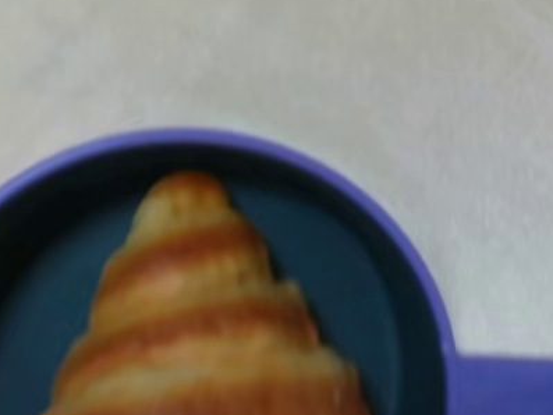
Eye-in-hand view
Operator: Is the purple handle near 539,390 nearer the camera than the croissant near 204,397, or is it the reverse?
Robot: The croissant.
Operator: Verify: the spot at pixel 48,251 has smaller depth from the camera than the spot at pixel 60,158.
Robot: No.
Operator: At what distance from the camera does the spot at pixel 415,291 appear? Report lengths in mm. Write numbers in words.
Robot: Two hundred twenty-nine millimetres.
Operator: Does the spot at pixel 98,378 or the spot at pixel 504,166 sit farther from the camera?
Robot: The spot at pixel 504,166.
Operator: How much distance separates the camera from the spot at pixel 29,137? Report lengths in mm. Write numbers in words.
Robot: Two hundred thirty-seven millimetres.
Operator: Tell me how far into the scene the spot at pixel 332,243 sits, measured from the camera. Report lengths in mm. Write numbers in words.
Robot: Two hundred forty-eight millimetres.
